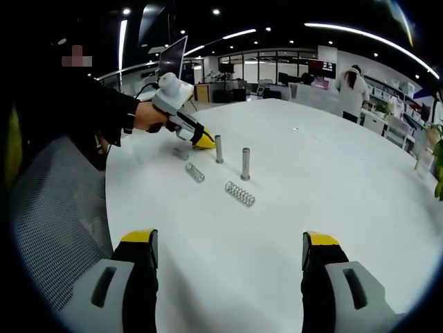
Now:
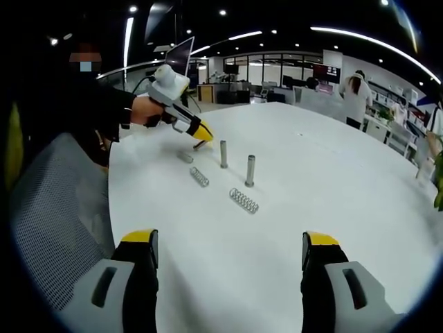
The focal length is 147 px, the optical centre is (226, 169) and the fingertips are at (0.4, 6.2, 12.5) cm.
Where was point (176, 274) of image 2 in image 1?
[176, 272]
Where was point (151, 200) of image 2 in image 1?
[148, 197]
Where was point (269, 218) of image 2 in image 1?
[266, 213]
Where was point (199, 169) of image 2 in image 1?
[195, 165]
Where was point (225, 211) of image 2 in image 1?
[222, 208]
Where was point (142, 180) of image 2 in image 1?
[141, 179]
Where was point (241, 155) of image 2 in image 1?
[236, 149]
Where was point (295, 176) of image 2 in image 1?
[292, 170]
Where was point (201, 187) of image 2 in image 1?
[197, 183]
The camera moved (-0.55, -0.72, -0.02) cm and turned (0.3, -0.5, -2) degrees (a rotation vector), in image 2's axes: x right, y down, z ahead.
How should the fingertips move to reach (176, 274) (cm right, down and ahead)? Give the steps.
Match in image 1: (176, 272)
Lens distortion: too large to triangulate
Estimated depth: about 13.2 cm
Right of the camera: about -5.9 cm
Down from the camera: about 12.3 cm
From the fingertips = (right, down, depth) - fingertips = (-5.9, 12.3, 13.2) - (0.4, 6.2, 12.5) = (-6.3, 6.1, 0.7) cm
Between the fingers? no
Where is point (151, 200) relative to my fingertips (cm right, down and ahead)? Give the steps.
Match in image 1: (148, 197)
Lens distortion: too large to triangulate
Estimated depth: about 23.2 cm
Right of the camera: about -13.4 cm
Down from the camera: about 5.5 cm
From the fingertips = (right, down, depth) - fingertips = (-13.4, 5.5, 23.2) - (0.4, 6.2, 12.5) = (-13.8, -0.7, 10.7) cm
Between the fingers? no
